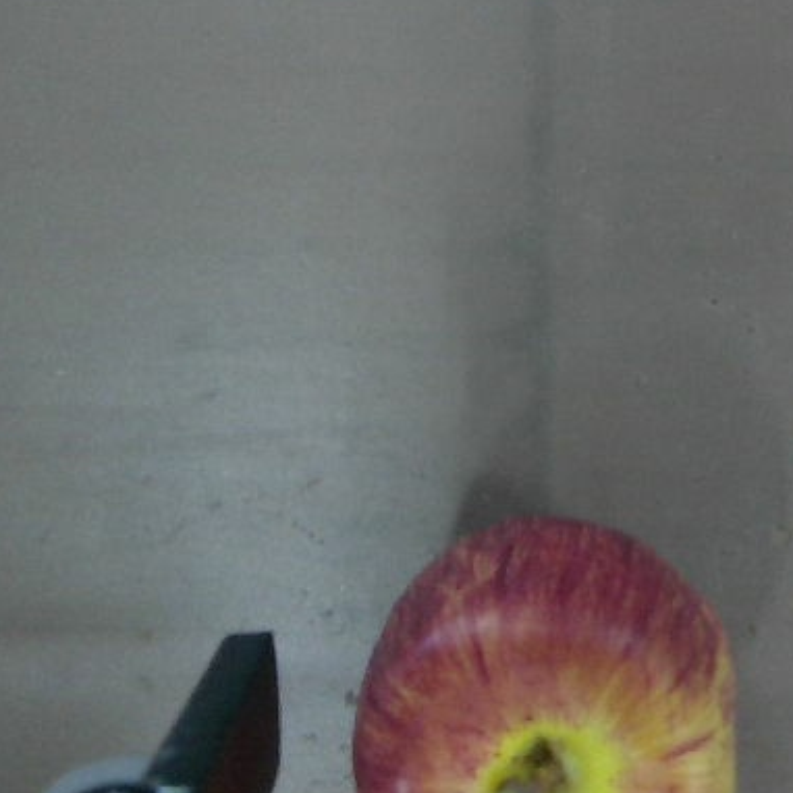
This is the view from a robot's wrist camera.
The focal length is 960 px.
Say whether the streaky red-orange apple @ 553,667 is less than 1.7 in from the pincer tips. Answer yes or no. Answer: Yes
